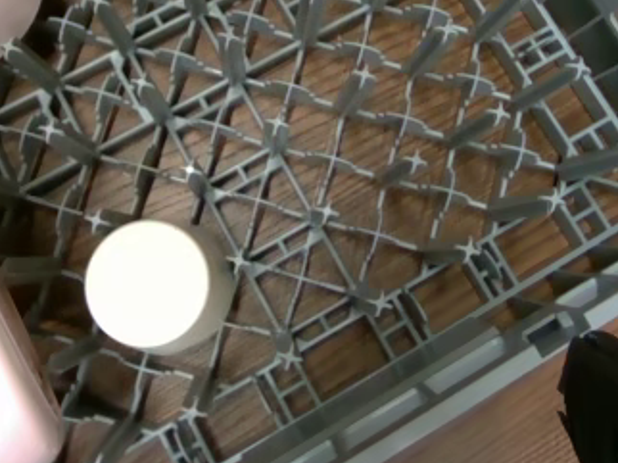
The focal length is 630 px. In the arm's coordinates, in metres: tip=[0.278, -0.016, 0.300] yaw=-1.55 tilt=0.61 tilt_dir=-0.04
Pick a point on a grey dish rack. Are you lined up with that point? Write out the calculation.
Grey dish rack: at (286, 87)
Where the gripper would land, going straight down: (250, 280)
Offset right in the picture ≈ 0.022 m
Offset up in the picture ≈ 0.123 m
Picture right, in the arm's axes = (cos(yaw), sin(yaw)) = (cos(-1.55), sin(-1.55)) = (0.021, -1.000)
Picture up, in the arm's axes = (-sin(yaw), cos(yaw)) = (1.000, 0.021)
Move = offset right × picture right + offset up × picture up = 0.022 × (0.021, -1.000) + 0.123 × (1.000, 0.021) = (0.123, -0.019) m
Target = tip + move = (0.278, -0.016) + (0.123, -0.019) = (0.401, -0.035) m
Length of the move = √(0.123² + (-0.019)²) = 0.124 m
Lined up (within 0.02 m)? 0.124 ≥ 0.02, so no
